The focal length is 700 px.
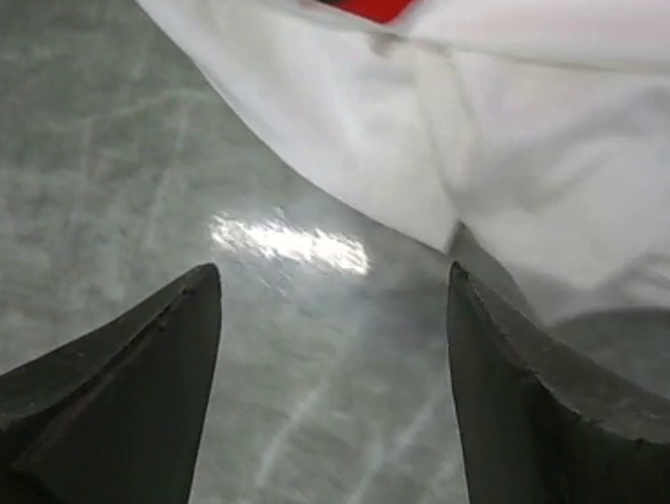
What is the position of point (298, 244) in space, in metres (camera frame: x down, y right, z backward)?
(-0.003, -0.010, -0.204)

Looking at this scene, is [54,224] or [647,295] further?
[54,224]

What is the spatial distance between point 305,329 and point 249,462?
0.050 m

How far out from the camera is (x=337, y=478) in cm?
21.6

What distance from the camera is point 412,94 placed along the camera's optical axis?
0.598ft

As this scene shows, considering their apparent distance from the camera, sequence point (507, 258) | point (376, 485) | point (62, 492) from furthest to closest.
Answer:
1. point (376, 485)
2. point (507, 258)
3. point (62, 492)

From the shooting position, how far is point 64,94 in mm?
219

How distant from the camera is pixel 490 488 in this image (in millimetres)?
102

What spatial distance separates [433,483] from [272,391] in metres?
0.055

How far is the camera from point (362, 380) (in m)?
0.207

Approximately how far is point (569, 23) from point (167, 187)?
0.127m

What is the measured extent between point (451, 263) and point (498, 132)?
0.158ft

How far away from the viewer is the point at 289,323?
0.211 m

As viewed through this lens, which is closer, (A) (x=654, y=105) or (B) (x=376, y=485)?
(A) (x=654, y=105)

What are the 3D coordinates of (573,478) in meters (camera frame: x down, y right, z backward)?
(0.020, 0.021, -0.062)

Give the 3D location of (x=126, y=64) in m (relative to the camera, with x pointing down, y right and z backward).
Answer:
(-0.057, -0.063, -0.210)

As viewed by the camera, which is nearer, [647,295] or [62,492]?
[62,492]

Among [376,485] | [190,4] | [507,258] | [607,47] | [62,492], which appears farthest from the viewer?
[376,485]

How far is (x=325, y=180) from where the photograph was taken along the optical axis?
195 millimetres

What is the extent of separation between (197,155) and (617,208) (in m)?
0.120

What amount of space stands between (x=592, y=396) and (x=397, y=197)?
0.375 feet

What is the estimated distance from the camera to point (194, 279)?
14.0 centimetres

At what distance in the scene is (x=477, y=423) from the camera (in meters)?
0.111
